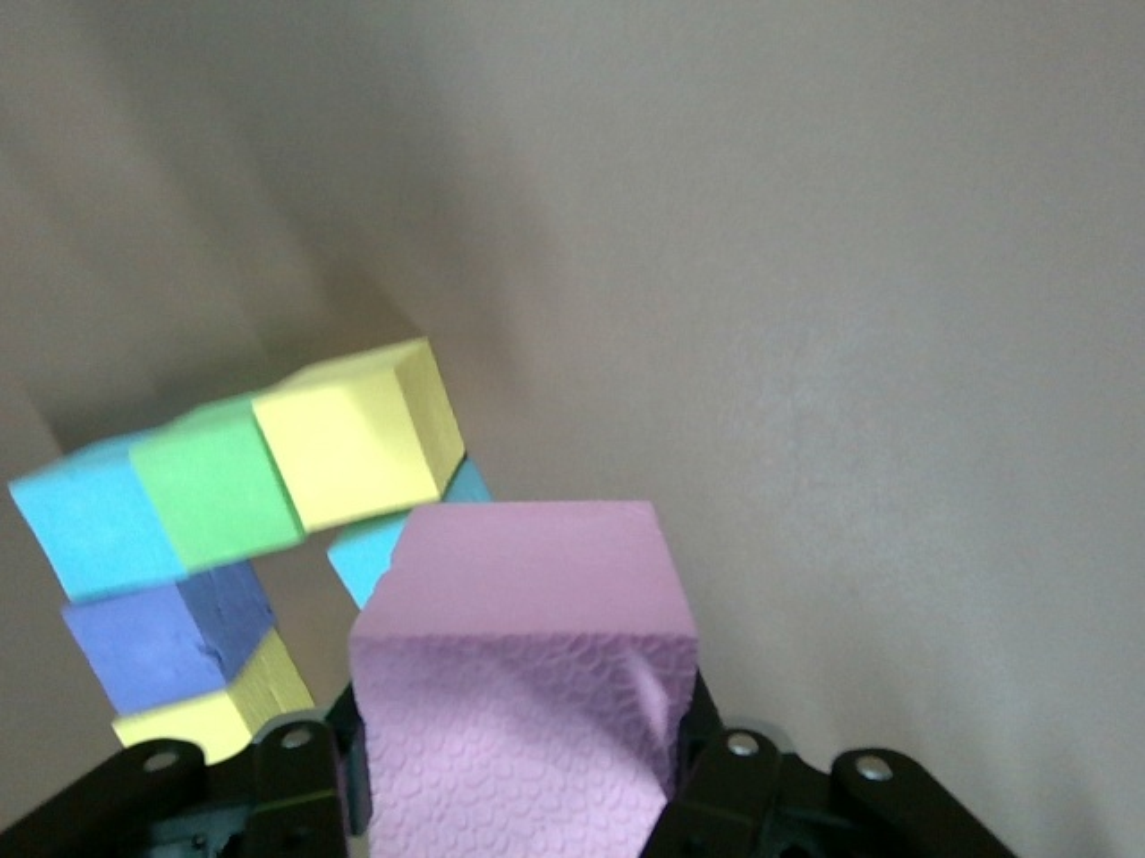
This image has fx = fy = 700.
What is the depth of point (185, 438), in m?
0.288
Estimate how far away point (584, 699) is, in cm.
12.2
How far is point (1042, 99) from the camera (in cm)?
28.4
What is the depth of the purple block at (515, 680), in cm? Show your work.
True size ≈ 5.9 cm
Edges: (353, 680), (693, 680)
Size in the image = 693 − 353 = 340 px
Depth = focal length × true size / size in the image = 700 × 5.9 / 340 = 12.1 cm
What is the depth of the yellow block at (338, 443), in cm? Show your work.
True size ≈ 7.9 cm
Edges: (278, 464), (449, 407)
Size in the image = √((449 − 278)² + (464 − 407)²) = 180 px
Depth = focal length × true size / size in the image = 700 × 7.9 / 180 = 30.7 cm
